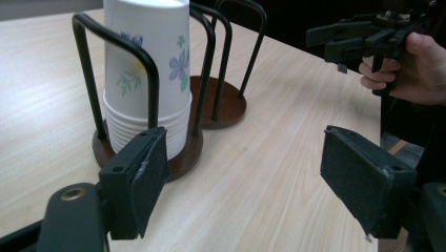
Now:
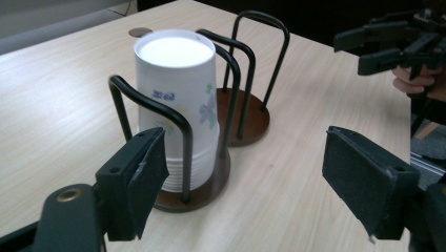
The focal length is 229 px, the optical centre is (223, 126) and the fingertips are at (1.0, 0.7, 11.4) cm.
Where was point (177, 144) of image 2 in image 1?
[144, 101]
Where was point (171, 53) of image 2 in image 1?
out of view
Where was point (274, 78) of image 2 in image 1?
[250, 66]
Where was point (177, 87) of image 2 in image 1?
[146, 30]
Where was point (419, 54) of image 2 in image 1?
[378, 43]
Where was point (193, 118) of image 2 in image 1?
[162, 70]
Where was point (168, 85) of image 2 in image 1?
[137, 27]
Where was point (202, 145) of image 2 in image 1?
[171, 107]
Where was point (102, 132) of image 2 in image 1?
[68, 106]
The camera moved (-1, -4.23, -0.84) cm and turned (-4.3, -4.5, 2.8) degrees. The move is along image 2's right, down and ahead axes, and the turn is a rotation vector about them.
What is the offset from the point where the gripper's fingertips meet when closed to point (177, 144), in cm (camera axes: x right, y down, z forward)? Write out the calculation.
In image 1: (144, 101)
Lens distortion: small
With the camera's turn undone = (144, 101) rotated by (4.3, 4.5, -2.8) degrees = (161, 88)
Disparity in y = 88 − 144 = -56 px
Pixels from centre = 88 − 126 = -38 px
Depth = (focal length × move down − pixels from centre × move ahead) / disparity = (229 × (-4.23) − (-38) × (-0.84)) / (-56) = (-968.67 − 31.92) / (-56) = -1000.59 / (-56) = 17.9 cm
Right of the camera = (x − centre x) × depth / focal length = (177 − 223) × 17.9 / 229 = -3.6 cm
Down from the camera = (y − centre y) × depth / focal length = (144 − 126) × 17.9 / 229 = 1.4 cm
Offset = (right, down, depth) − fingertips = (-3.6, 1.4, 17.9) − (1.0, 0.7, 11.4) = (-4.6, 0.7, 6.5) cm
Would the fingertips close on that exact spot? no
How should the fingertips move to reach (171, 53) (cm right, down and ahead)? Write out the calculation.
In image 1: out of view, so can't triangulate
Estimated depth ≈ 15.2 cm
Right of the camera = (x − centre x) × depth / focal length = (171 − 223) × 15.2 / 229 = -3.5 cm
Down from the camera = (y − centre y) × depth / focal length = (53 − 126) × 15.2 / 229 = -4.8 cm
Offset = (right, down, depth) − fingertips = (-3.5, -4.8, 15.2) − (1.0, 0.7, 11.4) = (-4.5, -5.5, 3.8) cm
Would the fingertips close on that exact spot? no
